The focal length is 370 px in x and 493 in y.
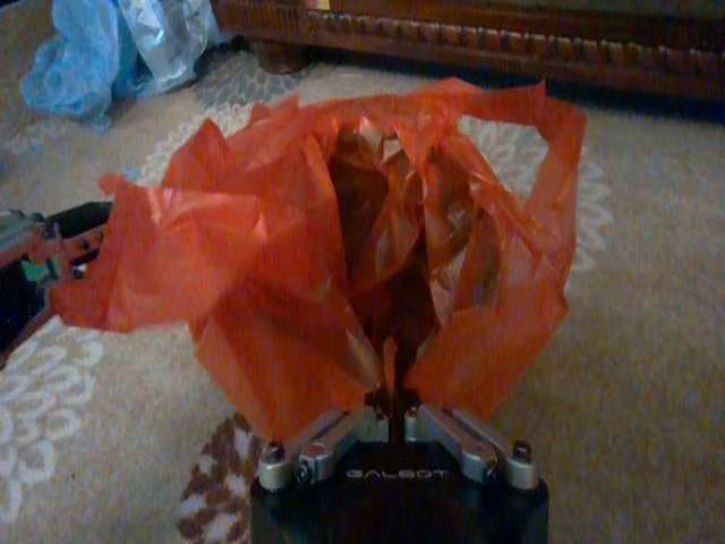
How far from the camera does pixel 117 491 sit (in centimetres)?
46.9

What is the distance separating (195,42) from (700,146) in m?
1.076

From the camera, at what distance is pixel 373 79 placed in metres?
0.861

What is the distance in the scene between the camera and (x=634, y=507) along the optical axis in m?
0.404

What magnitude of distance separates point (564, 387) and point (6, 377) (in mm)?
820

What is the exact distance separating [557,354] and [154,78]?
1.027 meters

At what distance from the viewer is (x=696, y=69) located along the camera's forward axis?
568mm

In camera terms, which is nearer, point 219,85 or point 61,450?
point 61,450

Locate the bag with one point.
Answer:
(340,227)

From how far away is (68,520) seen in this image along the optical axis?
45.7cm

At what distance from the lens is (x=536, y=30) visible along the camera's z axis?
629 mm

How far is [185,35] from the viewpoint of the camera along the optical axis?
89.4cm

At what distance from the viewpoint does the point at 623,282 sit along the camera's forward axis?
1.763 ft

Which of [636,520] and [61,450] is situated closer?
[636,520]

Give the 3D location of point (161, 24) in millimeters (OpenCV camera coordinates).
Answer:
(-486, -451, 865)

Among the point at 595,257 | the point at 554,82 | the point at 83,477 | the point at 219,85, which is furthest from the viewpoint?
the point at 219,85

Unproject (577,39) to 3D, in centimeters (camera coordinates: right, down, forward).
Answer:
(35.3, -30.1, 61.2)

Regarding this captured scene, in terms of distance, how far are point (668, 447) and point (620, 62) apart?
45.4 cm
